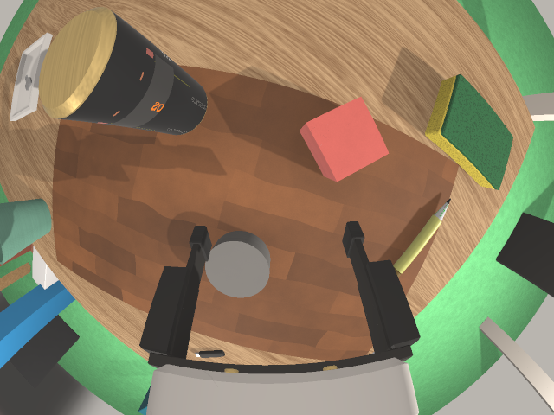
Question: distance from camera to the marker located at (x=421, y=240)? (in centimetres) Reply in plain English.
Answer: Estimated at 19.2 centimeters.

Question: Of the cylinder located at (x=239, y=264) and the point at (x=486, y=330), which lies nearer to the camera? Reply in plain English.
Answer: The cylinder located at (x=239, y=264) is closer to the camera.

Question: What is the distance between the camera and the sponge located at (x=470, y=131)? (in centimetres) Reply in plain English.
Answer: 14.8 centimeters or so.

Question: Tell me how far into the scene the can located at (x=117, y=78) sits, measured from the camera. (in centimetres) Reply in plain English.
Answer: The depth is 6.2 centimeters.

Question: Estimate the true distance between the sponge located at (x=470, y=131) and the cylinder located at (x=239, y=264). (in centimetres) Reply in plain English.
Answer: Roughly 25.2 centimeters in a straight line.

Question: Where along the depth axis is the block located at (x=344, y=140), counting from the camera? (in centimetres) Reply in plain English.
Answer: It's roughly 14.0 centimeters from the lens.

